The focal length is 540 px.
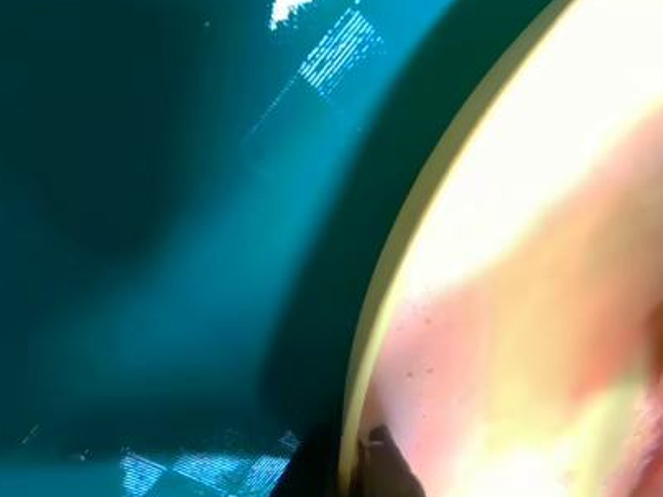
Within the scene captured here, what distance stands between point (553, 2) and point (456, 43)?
0.057 ft

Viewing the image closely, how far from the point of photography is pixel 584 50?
0.272 ft

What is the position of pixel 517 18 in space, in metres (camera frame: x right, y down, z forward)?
(0.028, -0.035, 0.080)

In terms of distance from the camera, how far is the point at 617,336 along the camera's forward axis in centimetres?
10.7

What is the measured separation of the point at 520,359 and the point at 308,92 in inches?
2.50

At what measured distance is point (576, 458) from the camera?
0.117m

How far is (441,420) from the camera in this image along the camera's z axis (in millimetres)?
99

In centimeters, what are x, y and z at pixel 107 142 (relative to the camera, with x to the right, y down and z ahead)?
(-2.9, -1.4, 7.0)

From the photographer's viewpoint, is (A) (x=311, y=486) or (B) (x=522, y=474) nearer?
(A) (x=311, y=486)

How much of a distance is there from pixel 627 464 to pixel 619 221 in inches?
2.54

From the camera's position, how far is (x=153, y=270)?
77 millimetres

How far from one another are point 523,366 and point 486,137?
1.82 inches

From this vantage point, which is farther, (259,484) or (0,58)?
(259,484)

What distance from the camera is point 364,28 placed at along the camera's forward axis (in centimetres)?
7.4

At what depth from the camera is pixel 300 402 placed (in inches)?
3.66

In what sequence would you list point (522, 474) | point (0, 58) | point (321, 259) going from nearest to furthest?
point (0, 58)
point (321, 259)
point (522, 474)

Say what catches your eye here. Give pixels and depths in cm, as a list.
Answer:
- tray (560, 209): 9.2 cm

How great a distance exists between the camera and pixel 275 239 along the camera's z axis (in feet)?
0.266
